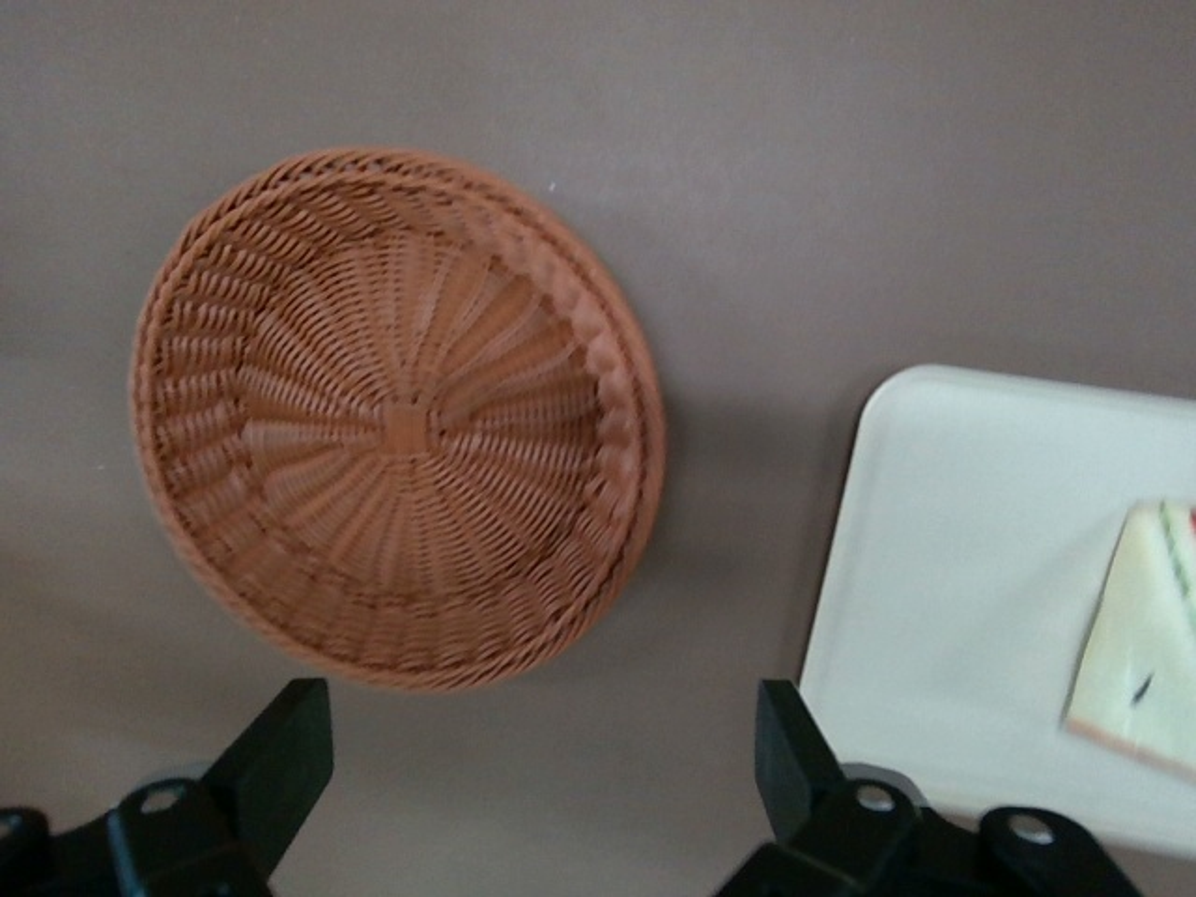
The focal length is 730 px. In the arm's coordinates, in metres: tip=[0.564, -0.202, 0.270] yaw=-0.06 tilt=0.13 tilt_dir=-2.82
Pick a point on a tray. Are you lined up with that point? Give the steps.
Tray: at (953, 600)
Going straight down, the gripper lands at: (627, 469)
Gap right in the image ≈ 0.186 m
Gap up in the image ≈ -0.085 m
Image right, in the arm's axes = (cos(yaw), sin(yaw)) = (cos(-0.06), sin(-0.06)) = (0.998, -0.060)
Image up, in the arm's axes = (-sin(yaw), cos(yaw)) = (0.060, 0.998)
Move = gap right × image right + gap up × image up = 0.186 × (0.998, -0.060) + (-0.085) × (0.060, 0.998) = (0.181, -0.096) m
Target = tip + move = (0.564, -0.202) + (0.181, -0.096) = (0.745, -0.298) m
Distance to move = √(0.181² + (-0.096)²) = 0.205 m
Lined up (within 0.02 m)? 0.205 ≥ 0.02, so no
